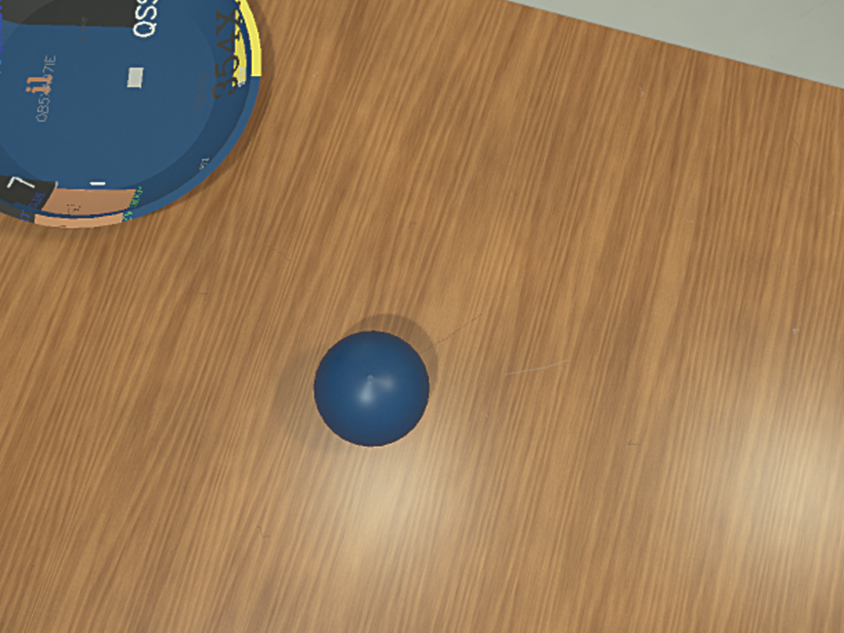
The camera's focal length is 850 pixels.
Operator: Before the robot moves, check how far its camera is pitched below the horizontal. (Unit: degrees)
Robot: 76 degrees
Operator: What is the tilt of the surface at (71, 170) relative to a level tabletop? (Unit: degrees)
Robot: 0 degrees
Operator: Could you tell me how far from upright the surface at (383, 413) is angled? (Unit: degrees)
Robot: 53 degrees
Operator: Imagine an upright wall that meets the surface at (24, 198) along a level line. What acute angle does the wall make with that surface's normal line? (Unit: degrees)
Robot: 40 degrees
